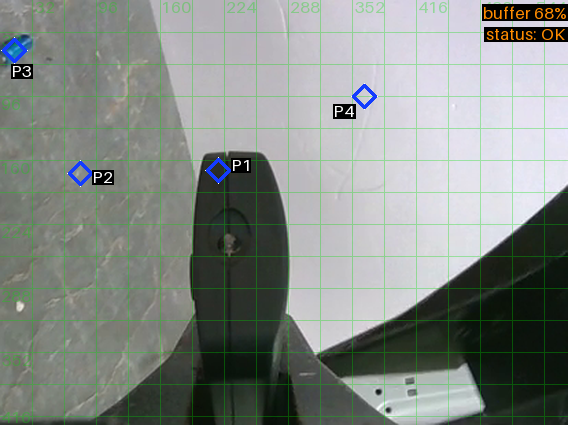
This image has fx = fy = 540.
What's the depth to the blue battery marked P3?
Roughly 13.6 inches from the viewpoint.
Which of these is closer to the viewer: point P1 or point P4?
Point P1 is closest.
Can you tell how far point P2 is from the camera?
Approximately 16.4 inches.
